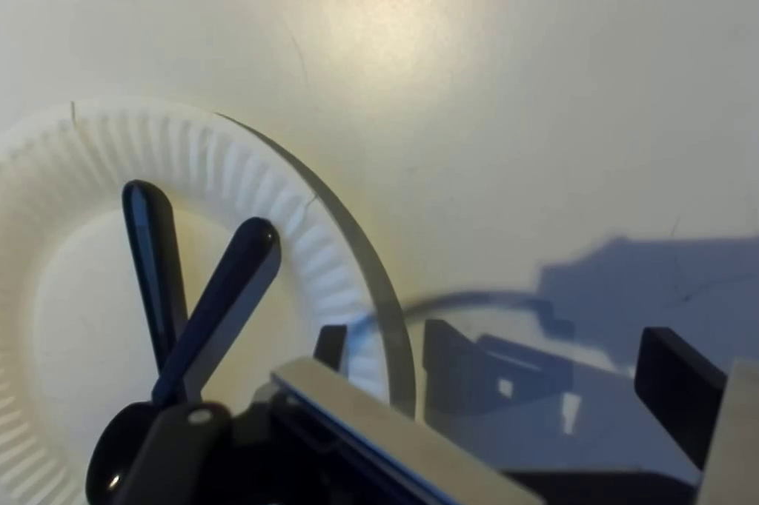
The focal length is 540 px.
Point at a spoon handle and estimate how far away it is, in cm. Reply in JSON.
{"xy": [250, 261], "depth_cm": 21.6}
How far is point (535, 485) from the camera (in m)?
0.087
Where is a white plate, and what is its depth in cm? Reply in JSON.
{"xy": [42, 335], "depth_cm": 25.9}
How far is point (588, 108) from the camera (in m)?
0.183
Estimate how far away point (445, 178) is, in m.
0.201
